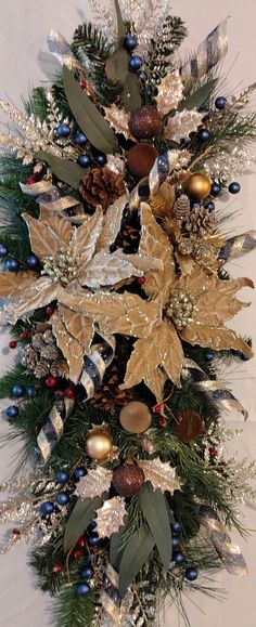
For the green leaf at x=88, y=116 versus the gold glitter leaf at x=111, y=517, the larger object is the green leaf.
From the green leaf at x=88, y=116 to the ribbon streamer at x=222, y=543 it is 0.6m.
